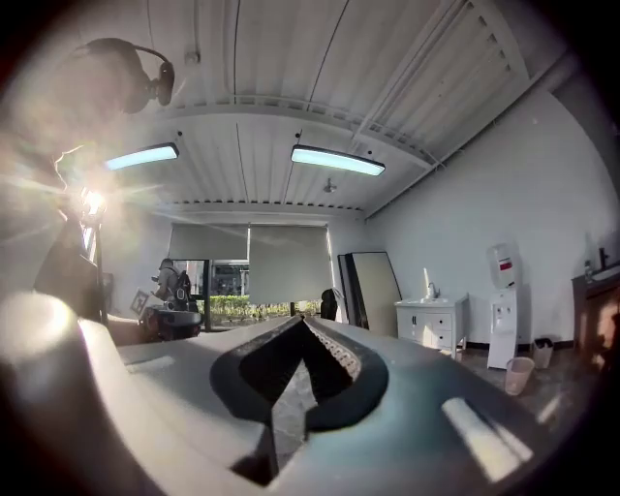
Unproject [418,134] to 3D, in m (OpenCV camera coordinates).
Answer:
(1.585, -1.528, 1.428)

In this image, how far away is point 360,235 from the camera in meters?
3.55

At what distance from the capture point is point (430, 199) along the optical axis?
2001mm

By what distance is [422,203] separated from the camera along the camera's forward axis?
2.16m

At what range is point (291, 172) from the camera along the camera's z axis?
7.368 feet

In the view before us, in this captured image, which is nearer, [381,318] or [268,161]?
[268,161]

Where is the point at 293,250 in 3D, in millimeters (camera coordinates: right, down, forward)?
(-261, 140, 3233)

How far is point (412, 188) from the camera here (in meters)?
2.36

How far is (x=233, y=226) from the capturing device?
3.07m

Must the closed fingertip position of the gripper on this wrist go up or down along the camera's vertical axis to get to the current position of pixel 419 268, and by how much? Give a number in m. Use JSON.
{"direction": "down", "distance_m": 0.395}

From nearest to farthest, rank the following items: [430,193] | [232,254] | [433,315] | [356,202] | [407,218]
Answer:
[433,315] → [430,193] → [407,218] → [232,254] → [356,202]

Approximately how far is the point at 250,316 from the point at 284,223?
2.15 meters

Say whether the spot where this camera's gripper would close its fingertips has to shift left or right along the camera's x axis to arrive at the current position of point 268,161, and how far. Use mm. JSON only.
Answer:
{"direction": "left", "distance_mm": 523}

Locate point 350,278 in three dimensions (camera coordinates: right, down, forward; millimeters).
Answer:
(939, 712, 2899)

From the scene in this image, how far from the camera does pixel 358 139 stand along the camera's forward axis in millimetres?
1445

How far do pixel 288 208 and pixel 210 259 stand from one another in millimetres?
2006

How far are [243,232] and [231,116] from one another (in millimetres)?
2351

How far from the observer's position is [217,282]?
2752 millimetres

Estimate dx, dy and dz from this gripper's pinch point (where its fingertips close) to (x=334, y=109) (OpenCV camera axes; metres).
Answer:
(0.336, -1.526, 1.145)

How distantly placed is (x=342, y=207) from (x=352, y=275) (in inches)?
66.54

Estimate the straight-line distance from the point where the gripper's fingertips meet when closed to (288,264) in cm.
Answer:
305.1

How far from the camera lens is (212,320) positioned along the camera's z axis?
2.55m

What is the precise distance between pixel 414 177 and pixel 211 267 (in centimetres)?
431.6

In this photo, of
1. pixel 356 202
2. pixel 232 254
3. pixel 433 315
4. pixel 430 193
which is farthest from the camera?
pixel 356 202

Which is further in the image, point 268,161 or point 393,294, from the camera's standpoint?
point 393,294

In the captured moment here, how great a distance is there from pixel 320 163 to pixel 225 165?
4.703ft

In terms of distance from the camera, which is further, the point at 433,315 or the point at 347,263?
the point at 347,263
